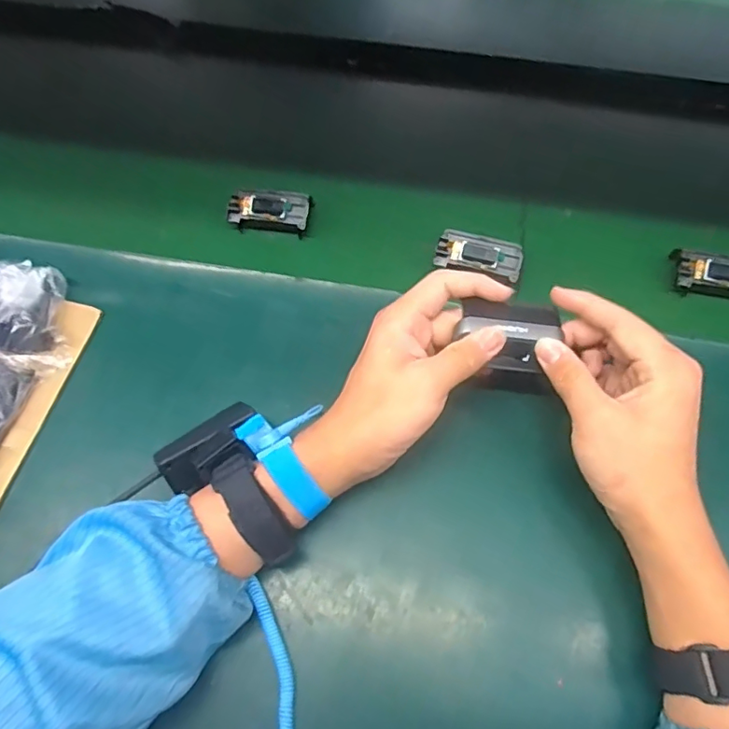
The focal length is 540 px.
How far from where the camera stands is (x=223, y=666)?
32.9cm

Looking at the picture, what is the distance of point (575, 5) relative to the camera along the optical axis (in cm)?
82.7

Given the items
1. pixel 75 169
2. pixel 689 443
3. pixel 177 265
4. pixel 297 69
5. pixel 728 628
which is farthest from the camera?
pixel 297 69

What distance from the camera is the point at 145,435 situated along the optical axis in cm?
41.0

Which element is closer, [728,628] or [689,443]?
[728,628]

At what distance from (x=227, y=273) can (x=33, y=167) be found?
289 millimetres

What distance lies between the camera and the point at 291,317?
1.438 feet

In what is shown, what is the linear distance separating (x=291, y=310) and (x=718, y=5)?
2.689 feet

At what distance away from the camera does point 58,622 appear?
0.886 ft

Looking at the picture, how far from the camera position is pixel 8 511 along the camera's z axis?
380 millimetres

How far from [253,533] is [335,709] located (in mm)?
118

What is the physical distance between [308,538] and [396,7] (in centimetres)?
83.7

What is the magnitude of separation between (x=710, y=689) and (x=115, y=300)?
481 millimetres

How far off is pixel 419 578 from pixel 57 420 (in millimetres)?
293

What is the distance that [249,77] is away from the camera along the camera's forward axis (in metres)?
0.687

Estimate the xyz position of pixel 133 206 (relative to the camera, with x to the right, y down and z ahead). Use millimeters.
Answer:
(-282, -191, 668)

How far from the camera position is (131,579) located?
0.960ft

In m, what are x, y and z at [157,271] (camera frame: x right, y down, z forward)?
(-0.172, -0.077, 0.453)

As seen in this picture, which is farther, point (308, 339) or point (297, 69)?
point (297, 69)

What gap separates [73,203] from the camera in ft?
2.025

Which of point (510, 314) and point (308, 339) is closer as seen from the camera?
point (510, 314)

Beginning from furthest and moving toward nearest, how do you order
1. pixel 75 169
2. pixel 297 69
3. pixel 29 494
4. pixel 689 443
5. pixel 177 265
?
pixel 297 69 > pixel 75 169 > pixel 177 265 > pixel 29 494 > pixel 689 443

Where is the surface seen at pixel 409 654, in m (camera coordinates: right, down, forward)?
(0.028, 0.182, 0.329)
